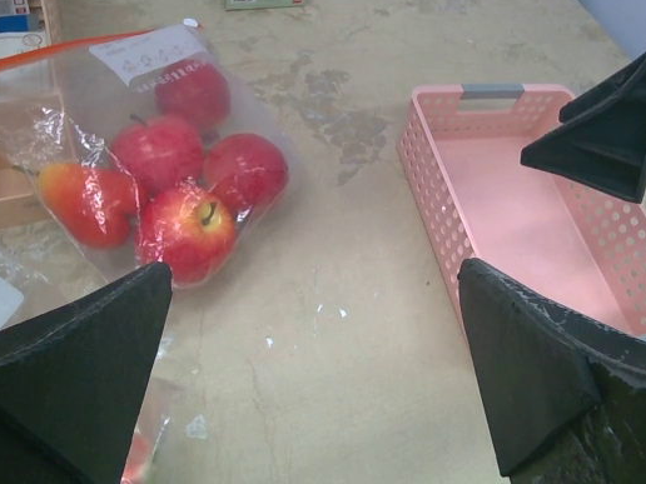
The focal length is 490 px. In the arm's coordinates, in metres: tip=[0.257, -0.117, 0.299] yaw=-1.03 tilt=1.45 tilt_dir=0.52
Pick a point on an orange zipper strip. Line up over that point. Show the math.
Orange zipper strip: at (40, 53)
Going straight down, the gripper lands at: (244, 428)
Gap right in the image ≈ -0.204 m
Gap up in the image ≈ 0.255 m
Image right, in the arm's axes = (cos(yaw), sin(yaw)) = (cos(-1.03), sin(-1.03)) = (0.515, -0.857)
Image up, in the arm's axes = (-sin(yaw), cos(yaw)) = (0.857, 0.515)
Move = gap right × image right + gap up × image up = -0.204 × (0.515, -0.857) + 0.255 × (0.857, 0.515) = (0.113, 0.306) m
Target = tip + move = (0.257, -0.117) + (0.113, 0.306) = (0.370, 0.189) m
Distance to move = √(0.113² + 0.306²) = 0.326 m
Lined up before the move (within 0.02 m)? 0.326 ≥ 0.02, so no
